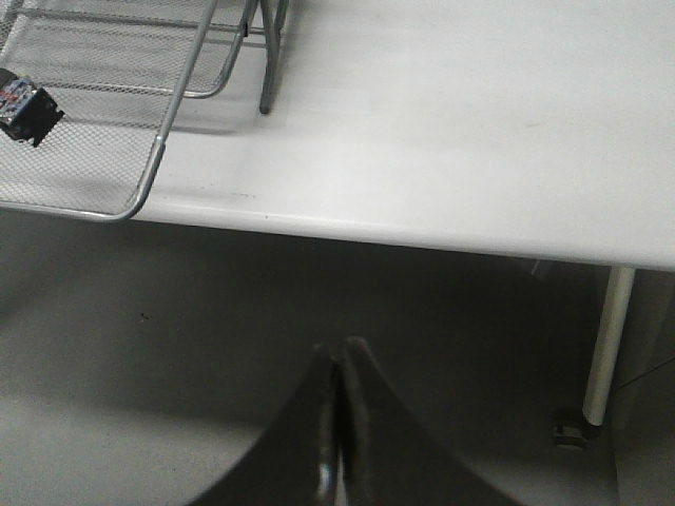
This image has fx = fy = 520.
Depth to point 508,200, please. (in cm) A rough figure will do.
43 cm
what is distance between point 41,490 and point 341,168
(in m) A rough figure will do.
0.99 m
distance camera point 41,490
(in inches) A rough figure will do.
40 in
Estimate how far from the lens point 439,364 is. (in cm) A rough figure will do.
109 cm
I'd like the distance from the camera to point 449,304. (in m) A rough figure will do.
1.15 m
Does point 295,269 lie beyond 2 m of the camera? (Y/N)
N
